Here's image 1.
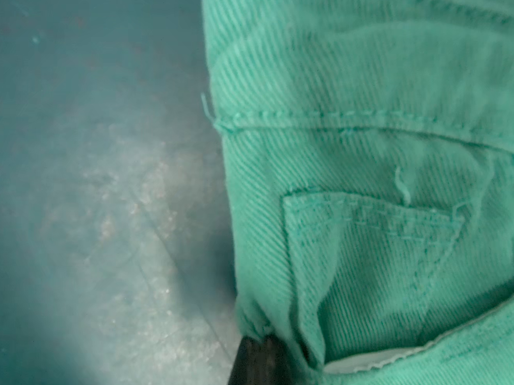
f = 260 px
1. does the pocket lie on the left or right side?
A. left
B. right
B. right
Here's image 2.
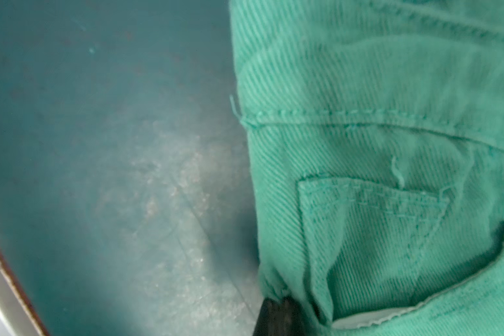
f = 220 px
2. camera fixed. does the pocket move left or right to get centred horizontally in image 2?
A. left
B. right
A. left
